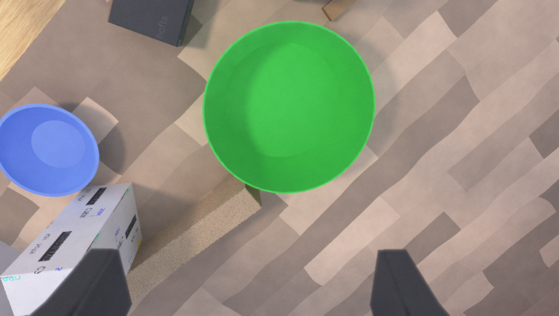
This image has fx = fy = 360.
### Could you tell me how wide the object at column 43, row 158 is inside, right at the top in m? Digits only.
0.09

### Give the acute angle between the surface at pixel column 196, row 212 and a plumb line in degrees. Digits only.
0

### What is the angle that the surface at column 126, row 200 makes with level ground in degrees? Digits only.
90

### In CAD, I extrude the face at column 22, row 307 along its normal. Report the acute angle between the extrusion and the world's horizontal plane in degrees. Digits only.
90

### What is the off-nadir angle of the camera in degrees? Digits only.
20

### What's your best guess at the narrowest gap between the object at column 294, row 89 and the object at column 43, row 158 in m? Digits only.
0.12

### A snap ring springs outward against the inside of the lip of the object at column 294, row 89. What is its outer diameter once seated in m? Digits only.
0.16

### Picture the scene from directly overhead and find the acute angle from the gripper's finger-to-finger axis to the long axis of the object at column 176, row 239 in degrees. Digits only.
36

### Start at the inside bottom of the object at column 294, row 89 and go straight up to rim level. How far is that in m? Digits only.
0.06

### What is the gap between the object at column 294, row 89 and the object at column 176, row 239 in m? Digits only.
0.01

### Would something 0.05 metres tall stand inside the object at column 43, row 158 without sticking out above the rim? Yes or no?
no

